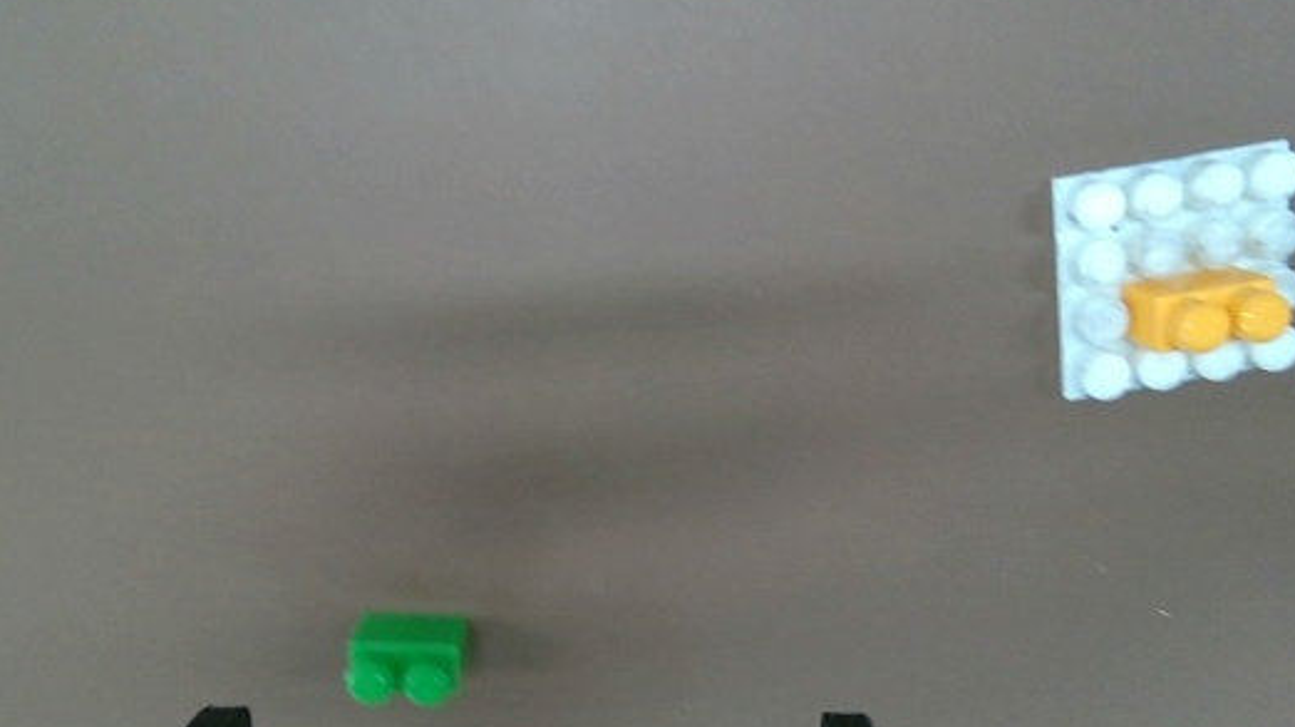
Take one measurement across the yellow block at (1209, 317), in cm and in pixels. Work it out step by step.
Actual size ~ 4.3 cm
Endpoints: (1202, 270), (1214, 349)
Size in pixels = sqrt((1214 - 1202)**2 + (349 - 270)**2) = 80 px
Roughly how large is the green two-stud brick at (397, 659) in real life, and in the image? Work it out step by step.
Actual size ~ 6.6 cm
Endpoints: (349, 657), (465, 662)
Size in pixels = sqrt((465 - 349)**2 + (662 - 657)**2) = 116 px
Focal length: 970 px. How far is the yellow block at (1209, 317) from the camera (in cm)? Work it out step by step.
Distance = focal length * actual size / size in pixels = 970 * 4.3 / 80 = 52.1 cm
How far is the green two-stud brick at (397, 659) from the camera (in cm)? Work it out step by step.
Distance = focal length * actual size / size in pixels = 970 * 6.6 / 116 = 55.2 cm
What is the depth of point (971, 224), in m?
0.53
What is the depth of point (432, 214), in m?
0.52
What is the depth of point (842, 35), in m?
0.50
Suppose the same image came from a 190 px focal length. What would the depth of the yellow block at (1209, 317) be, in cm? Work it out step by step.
Distance = focal length * actual size / size in pixels = 190 * 4.3 / 80 = 10.2 cm
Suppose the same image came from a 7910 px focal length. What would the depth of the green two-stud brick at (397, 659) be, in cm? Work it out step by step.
Distance = focal length * actual size / size in pixels = 7910 * 6.6 / 116 = 450.1 cm
